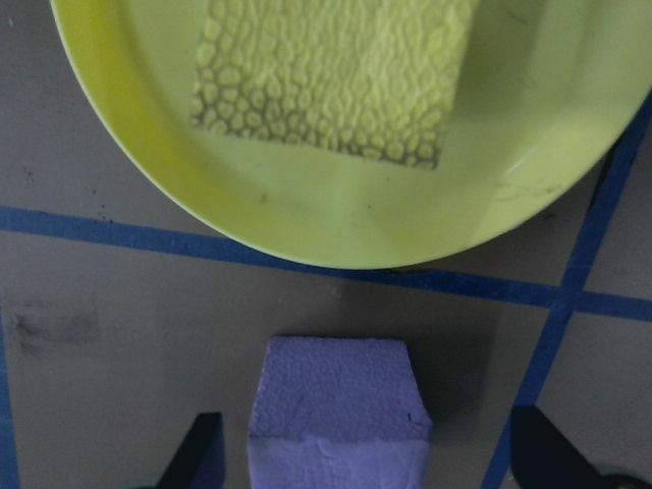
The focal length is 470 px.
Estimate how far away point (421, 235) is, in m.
0.171
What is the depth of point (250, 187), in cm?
17.1
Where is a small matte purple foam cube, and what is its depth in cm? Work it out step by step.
Location: (340, 413)
Edges: (252, 412), (426, 412)
Size in pixels = 426 - 252 = 174 px
Real size ≈ 5.9 cm
Distance = focal length * real size / size in pixels = 470 * 5.9 / 174 = 15.9 cm
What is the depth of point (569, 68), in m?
0.157
